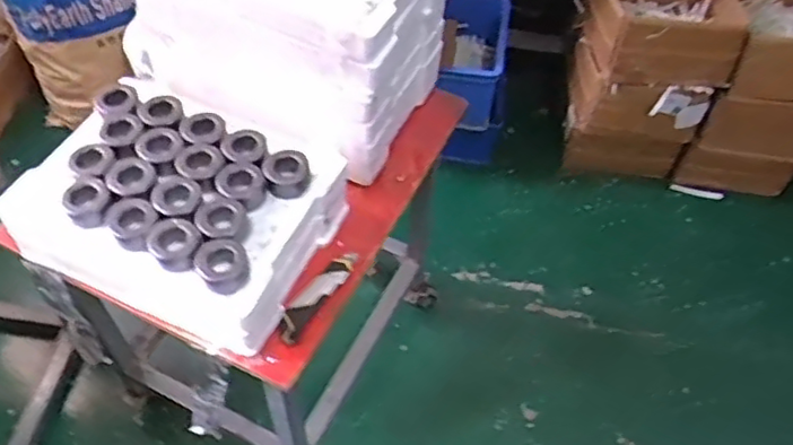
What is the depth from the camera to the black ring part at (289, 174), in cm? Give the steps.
Edges: (261, 169), (309, 169)
Actual size across the line of sight ≈ 6.7 cm
Apparent size = 309 - 261 = 48 px
Focal length ≈ 710 px
Distance = focal length × actual size / apparent size = 710 × 6.7 / 48 = 99.1 cm
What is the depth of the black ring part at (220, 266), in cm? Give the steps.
Edges: (192, 265), (249, 265)
Actual size across the line of sight ≈ 7.0 cm
Apparent size = 249 - 192 = 57 px
Distance = focal length × actual size / apparent size = 710 × 7.0 / 57 = 87.2 cm
